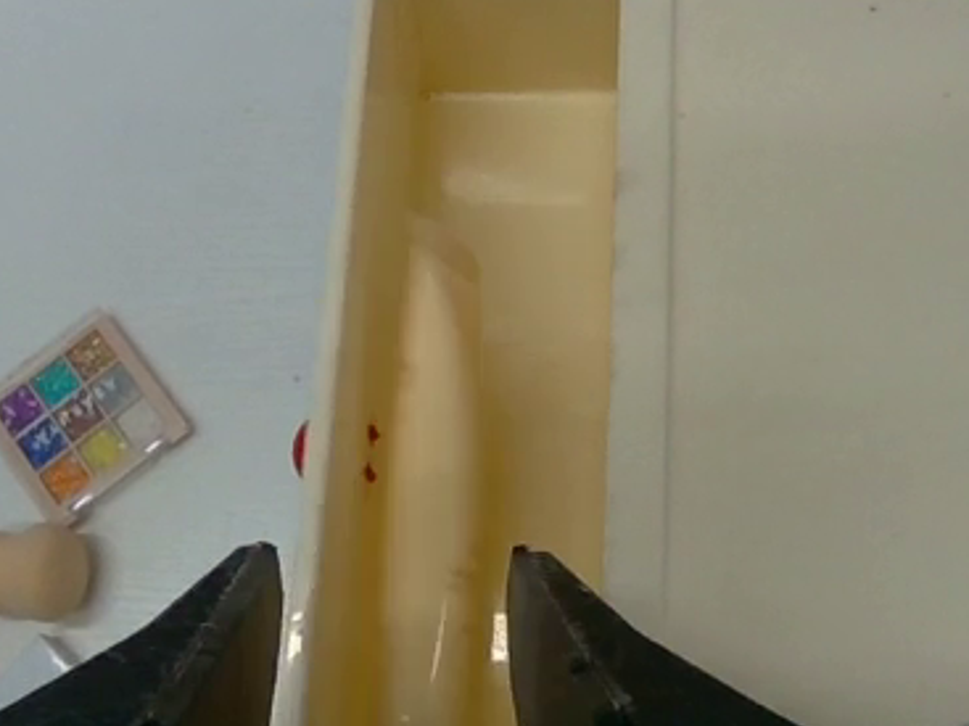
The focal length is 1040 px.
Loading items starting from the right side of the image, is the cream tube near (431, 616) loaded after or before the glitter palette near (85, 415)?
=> before
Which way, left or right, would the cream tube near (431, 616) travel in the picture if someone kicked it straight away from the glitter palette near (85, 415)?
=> right
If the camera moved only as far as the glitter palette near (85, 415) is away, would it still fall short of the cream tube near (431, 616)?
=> no
